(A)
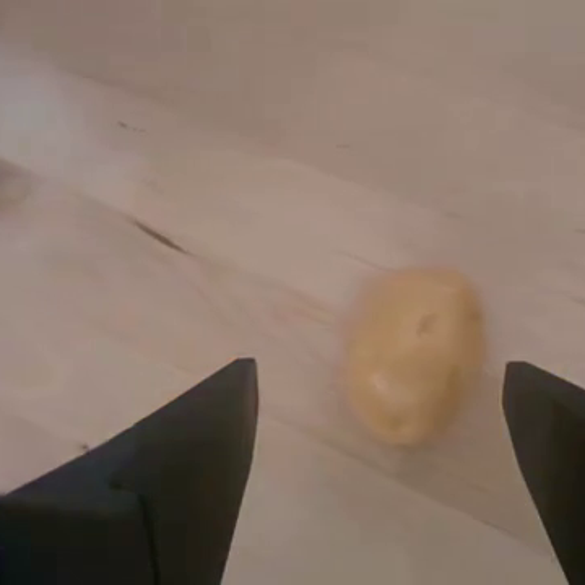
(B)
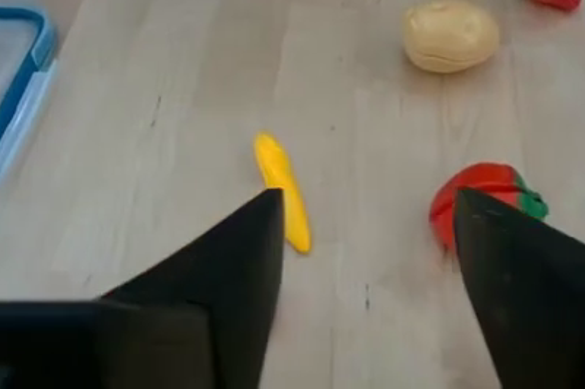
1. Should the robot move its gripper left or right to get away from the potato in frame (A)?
left
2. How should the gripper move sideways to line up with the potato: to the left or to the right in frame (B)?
right
